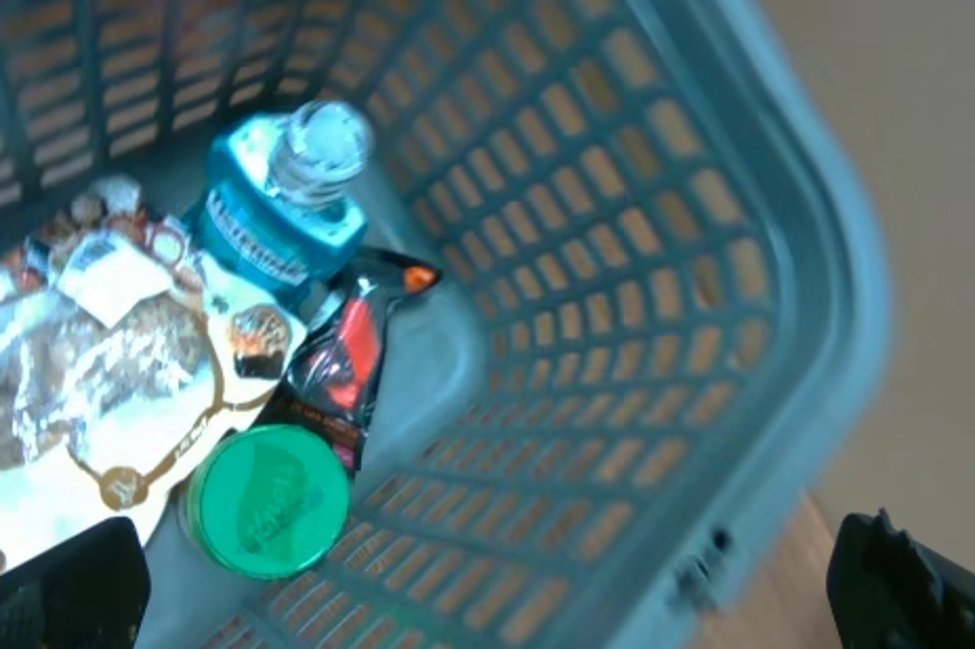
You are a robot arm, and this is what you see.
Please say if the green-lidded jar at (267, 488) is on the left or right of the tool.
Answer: Left.
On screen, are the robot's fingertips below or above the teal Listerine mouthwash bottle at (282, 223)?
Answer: Below.
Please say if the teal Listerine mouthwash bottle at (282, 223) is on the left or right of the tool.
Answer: Left.
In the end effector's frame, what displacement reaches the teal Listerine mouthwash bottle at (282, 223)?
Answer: Left 89 mm / down 23 mm / forward 210 mm.
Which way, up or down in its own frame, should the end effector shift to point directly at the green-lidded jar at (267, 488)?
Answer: Down.
